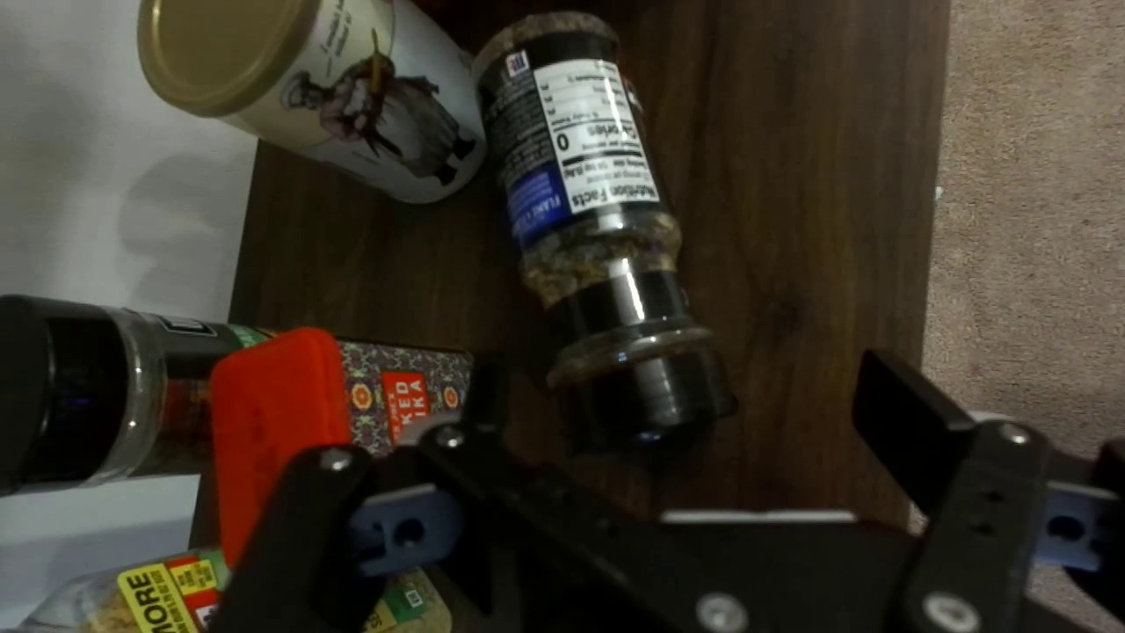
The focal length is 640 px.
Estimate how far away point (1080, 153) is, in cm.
108.8
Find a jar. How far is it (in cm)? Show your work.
Position in the image: (635, 379)
Endpoints: (522, 251), (666, 204)
Span in the image = sqrt((666 - 522)^2 + (251 - 204)^2) = 151 px
True span ≈ 4.5 cm
Distance from the camera = focal length * true span / span in the image = 640 * 4.5 / 151 = 19.1 cm
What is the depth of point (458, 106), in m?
0.232
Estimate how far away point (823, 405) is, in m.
0.197
